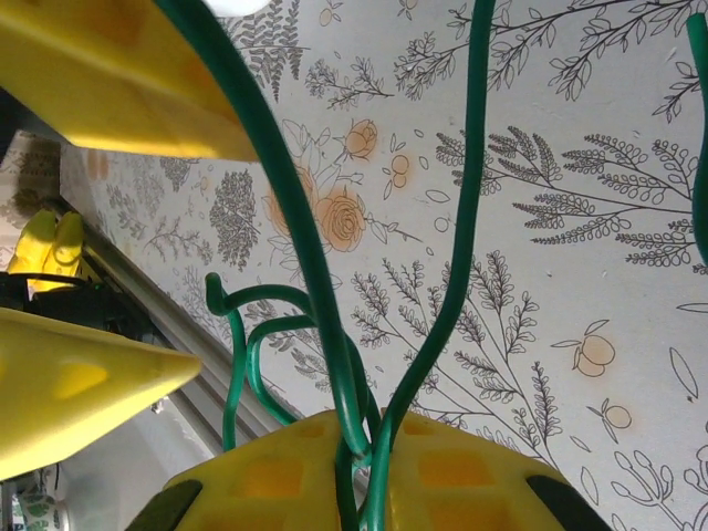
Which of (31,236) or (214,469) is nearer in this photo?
(214,469)

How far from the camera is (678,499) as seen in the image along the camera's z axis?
0.394 feet

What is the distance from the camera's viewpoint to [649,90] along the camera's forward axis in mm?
119

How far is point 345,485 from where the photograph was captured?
68 mm

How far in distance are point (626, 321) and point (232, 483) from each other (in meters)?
0.118

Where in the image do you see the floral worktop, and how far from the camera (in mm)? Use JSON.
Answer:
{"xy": [575, 222], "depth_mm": 134}

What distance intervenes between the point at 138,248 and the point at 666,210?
39.5cm

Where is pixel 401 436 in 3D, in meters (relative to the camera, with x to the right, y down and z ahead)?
(0.008, 0.030, 0.076)

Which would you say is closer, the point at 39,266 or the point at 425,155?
the point at 425,155

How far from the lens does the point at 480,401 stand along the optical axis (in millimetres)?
161

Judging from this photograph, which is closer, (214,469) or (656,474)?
(214,469)

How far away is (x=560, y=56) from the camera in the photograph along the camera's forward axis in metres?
0.134

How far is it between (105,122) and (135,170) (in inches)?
13.36

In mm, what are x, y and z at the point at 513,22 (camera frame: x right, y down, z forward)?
(53, -81, 143)

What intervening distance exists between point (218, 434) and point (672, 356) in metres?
0.284

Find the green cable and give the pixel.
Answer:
[475, 111]

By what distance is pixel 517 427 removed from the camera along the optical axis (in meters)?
0.152

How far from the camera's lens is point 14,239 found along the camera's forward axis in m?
0.617

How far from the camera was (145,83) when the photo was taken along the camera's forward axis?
70mm
